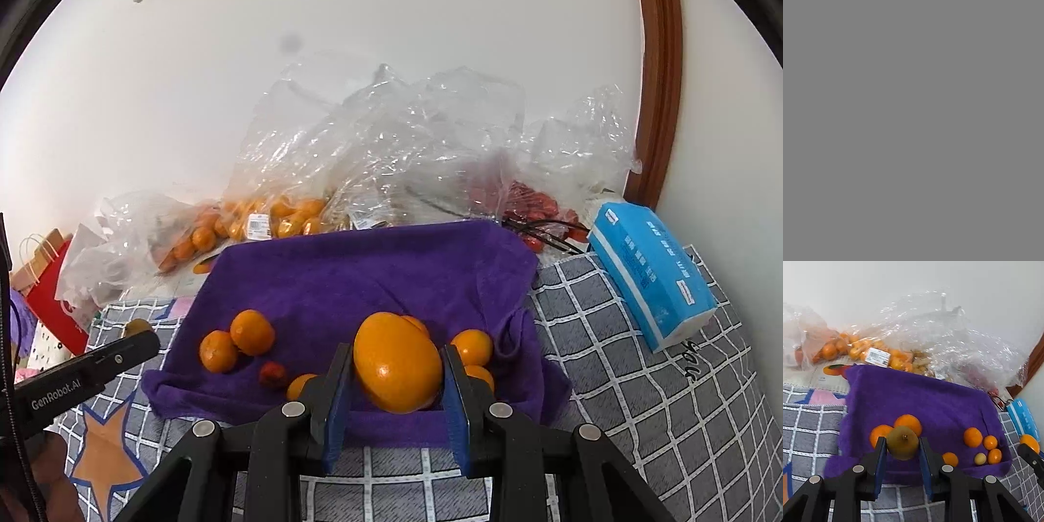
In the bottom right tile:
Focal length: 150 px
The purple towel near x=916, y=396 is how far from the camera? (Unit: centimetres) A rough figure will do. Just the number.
31
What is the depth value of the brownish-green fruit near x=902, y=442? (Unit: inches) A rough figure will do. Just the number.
4
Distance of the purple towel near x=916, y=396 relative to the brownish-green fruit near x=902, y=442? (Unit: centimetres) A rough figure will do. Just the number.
21
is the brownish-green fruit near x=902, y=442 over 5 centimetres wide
No.
